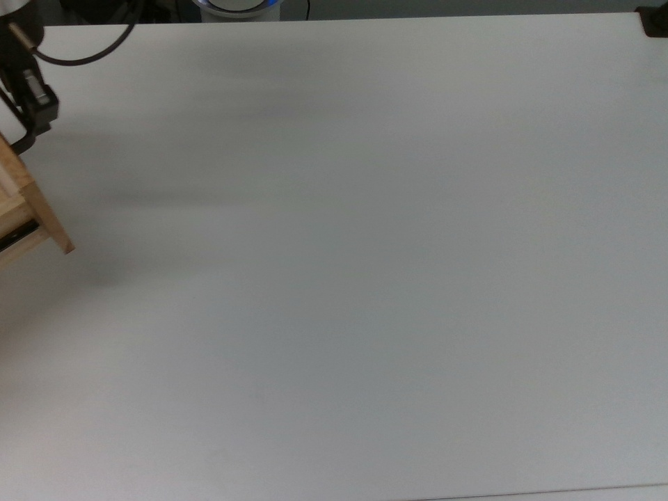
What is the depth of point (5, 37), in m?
0.564
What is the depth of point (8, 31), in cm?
56.2
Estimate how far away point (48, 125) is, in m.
0.697
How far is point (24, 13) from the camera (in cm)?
56.2
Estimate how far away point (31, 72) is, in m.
0.607
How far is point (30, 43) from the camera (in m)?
0.585
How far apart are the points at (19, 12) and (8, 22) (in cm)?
1.6
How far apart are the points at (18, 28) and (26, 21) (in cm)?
1.1
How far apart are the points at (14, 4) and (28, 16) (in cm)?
2.8
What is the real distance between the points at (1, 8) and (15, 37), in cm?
3.7
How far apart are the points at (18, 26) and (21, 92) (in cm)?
8.6
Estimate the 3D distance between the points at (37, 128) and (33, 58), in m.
0.091
